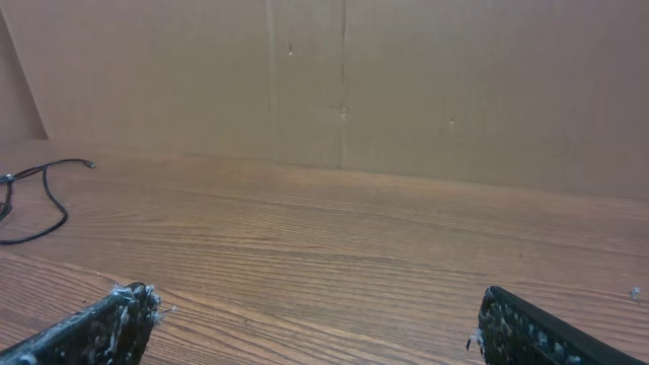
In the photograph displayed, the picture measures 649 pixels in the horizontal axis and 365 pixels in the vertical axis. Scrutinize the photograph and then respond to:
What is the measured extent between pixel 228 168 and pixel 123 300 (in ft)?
1.990

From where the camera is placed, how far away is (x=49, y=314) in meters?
0.335

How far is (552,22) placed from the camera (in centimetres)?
45.6

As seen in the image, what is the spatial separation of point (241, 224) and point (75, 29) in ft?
2.044

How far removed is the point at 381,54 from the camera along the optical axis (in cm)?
54.2

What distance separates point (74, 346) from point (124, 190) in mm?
614

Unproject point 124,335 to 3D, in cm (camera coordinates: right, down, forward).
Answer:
(-4.8, 3.7, 7.8)

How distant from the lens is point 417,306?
0.332 m

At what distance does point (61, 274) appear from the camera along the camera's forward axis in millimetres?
389

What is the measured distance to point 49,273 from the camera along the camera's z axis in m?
0.392

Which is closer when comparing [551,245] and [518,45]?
[551,245]

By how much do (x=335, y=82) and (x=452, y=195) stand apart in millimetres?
279

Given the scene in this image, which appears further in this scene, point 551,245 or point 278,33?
point 278,33

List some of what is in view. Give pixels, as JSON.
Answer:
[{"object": "cables", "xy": [55, 201]}]

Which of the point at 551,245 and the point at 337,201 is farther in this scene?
the point at 337,201

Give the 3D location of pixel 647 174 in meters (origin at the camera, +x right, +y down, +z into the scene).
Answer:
(0.496, -0.009, 0.496)

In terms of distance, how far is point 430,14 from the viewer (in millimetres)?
497

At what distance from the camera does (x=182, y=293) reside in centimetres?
35.7
